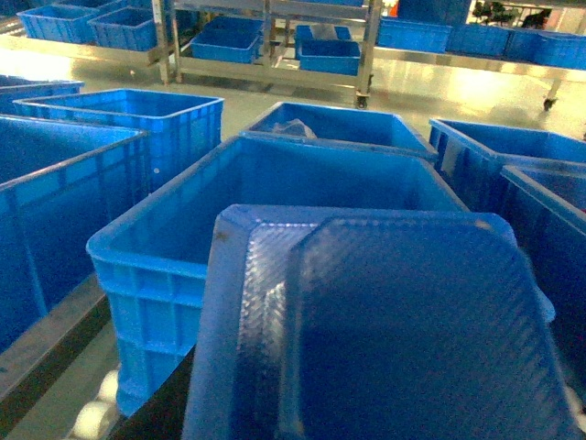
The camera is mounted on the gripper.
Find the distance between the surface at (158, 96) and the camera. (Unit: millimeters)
1064 mm
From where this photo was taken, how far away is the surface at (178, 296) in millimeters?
244 mm
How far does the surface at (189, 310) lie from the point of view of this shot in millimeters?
252 mm
